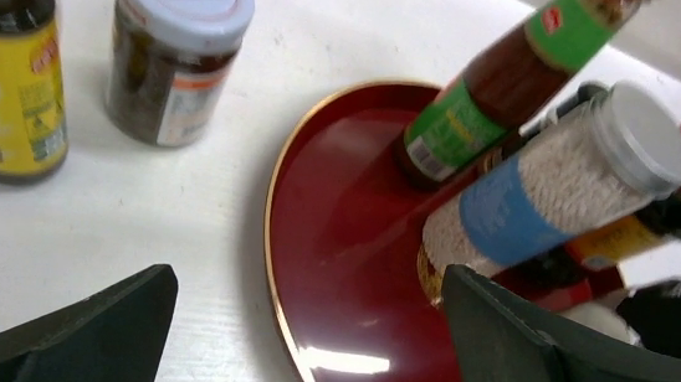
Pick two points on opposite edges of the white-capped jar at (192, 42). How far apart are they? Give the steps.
Real span ≈ 5.8 cm
Edges: (113, 35), (238, 46)
Span in the image = √((238 - 113)² + (46 - 35)²) = 125 px
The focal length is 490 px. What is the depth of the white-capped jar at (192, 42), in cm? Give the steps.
Depth = focal length × real span / span in the image = 490 × 5.8 / 125 = 22.7 cm
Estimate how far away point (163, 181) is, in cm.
27.6
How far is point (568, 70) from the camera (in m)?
0.259
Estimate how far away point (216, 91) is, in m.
0.256
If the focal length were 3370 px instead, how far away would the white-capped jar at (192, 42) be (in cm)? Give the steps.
Depth = focal length × real span / span in the image = 3370 × 5.8 / 125 = 156.4 cm
